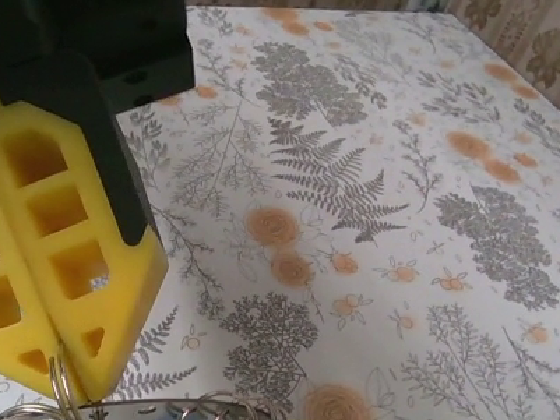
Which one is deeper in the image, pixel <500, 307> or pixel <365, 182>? pixel <365, 182>
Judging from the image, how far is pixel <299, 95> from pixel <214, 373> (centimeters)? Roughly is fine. roughly 32 cm
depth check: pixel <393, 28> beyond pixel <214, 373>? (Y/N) Y
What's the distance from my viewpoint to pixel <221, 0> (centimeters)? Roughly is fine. roughly 73 cm
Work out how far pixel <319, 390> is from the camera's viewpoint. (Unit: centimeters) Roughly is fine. roughly 31 cm
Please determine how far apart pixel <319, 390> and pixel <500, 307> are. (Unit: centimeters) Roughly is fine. roughly 16 cm
